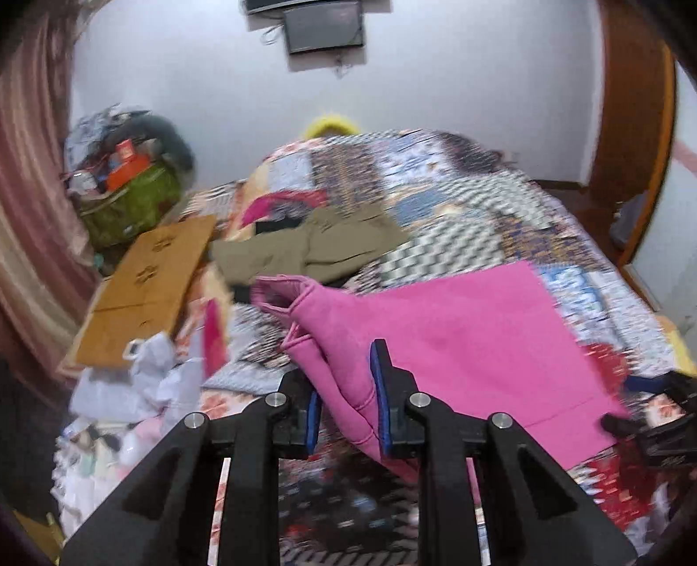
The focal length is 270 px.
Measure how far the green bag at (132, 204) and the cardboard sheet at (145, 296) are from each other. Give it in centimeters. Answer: 94.6 cm
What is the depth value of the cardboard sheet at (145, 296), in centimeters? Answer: 49.1 cm
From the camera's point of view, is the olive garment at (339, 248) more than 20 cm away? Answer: yes
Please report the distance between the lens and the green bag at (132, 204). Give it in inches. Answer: 40.2 in
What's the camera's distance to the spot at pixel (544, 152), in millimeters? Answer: 1450 mm
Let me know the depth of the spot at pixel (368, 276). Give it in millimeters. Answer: 376 mm
